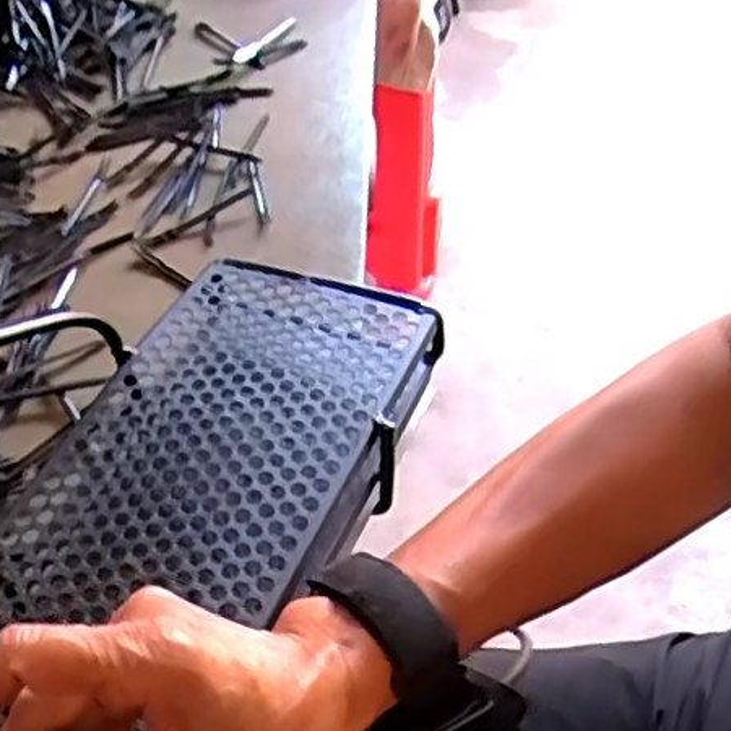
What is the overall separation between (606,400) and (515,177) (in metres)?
1.495

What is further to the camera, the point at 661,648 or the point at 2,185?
the point at 2,185

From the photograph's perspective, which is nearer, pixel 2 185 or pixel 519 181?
pixel 2 185

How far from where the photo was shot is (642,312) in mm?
1976

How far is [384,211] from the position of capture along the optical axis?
1317mm

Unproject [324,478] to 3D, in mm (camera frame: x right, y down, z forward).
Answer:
(-20, 54, 444)

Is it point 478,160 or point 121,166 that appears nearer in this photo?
point 121,166

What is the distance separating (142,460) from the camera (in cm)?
45.2

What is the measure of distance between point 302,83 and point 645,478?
0.566 metres

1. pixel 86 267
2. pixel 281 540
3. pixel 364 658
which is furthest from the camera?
pixel 86 267

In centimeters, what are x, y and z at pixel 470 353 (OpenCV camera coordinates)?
(14.6, -1.5, 131.9)

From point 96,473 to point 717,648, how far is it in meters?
0.358

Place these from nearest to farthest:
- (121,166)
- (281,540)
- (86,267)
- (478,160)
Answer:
(281,540) → (86,267) → (121,166) → (478,160)

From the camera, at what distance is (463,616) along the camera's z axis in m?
0.321

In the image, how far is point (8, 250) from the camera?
26.12 inches

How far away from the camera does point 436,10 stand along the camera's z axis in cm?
116.7

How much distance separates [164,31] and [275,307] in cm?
43.0

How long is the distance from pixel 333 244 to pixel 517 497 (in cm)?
36.3

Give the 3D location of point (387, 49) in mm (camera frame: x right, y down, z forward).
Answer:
(24, -367, 1127)

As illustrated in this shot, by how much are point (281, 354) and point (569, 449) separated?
194mm

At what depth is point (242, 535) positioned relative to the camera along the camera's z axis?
42.3 cm

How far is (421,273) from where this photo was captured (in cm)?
140.9

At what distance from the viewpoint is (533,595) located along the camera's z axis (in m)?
0.334
